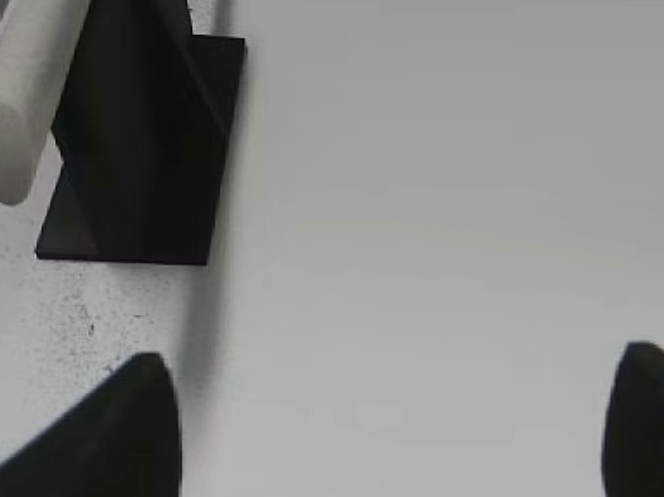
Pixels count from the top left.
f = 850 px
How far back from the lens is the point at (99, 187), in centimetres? 36
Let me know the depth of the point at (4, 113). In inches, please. 10
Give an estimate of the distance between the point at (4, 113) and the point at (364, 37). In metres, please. 0.28
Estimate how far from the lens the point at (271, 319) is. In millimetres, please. 390
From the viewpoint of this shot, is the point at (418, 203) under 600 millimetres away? Yes.
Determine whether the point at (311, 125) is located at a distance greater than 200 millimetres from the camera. Yes.
